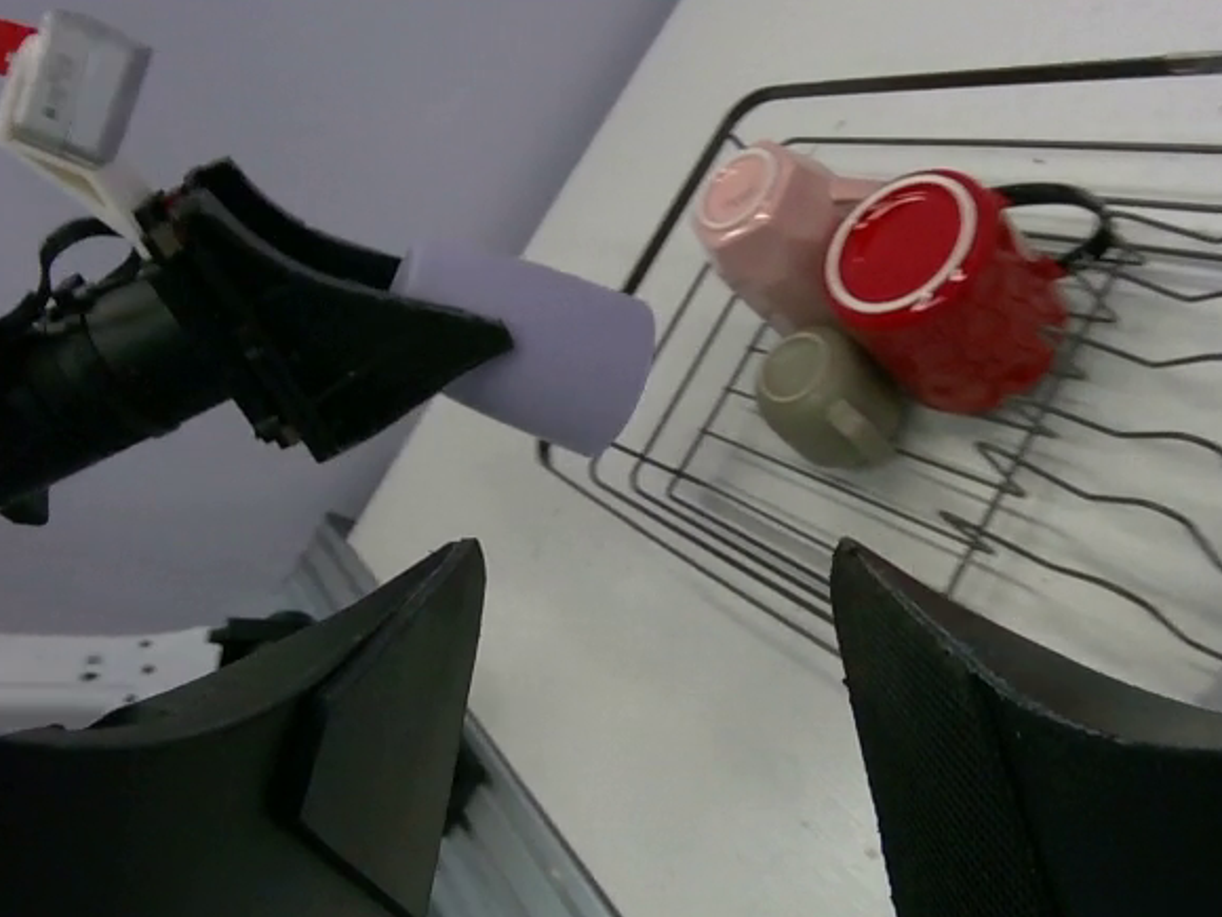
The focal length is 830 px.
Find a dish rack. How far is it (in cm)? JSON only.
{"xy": [1092, 513], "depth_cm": 36.4}
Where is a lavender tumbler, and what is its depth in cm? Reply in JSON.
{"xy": [567, 386], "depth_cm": 33.3}
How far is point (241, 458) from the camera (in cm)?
76.7
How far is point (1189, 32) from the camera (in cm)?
43.1
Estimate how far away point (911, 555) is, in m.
0.41
